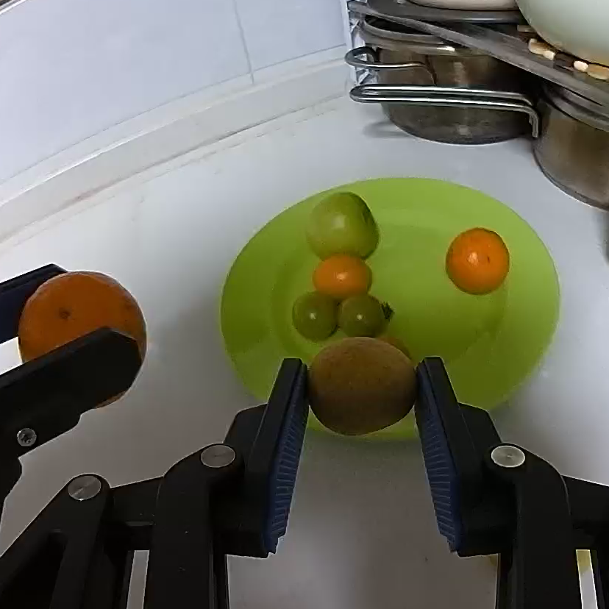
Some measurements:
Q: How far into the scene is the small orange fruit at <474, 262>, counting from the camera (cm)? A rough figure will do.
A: 27 centimetres.
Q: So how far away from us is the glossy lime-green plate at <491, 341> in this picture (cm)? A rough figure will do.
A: 26 centimetres.
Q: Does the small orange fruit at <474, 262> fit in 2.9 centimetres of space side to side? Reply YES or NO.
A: NO.
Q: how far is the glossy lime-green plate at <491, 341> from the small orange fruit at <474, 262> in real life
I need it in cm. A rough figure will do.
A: 5 centimetres.
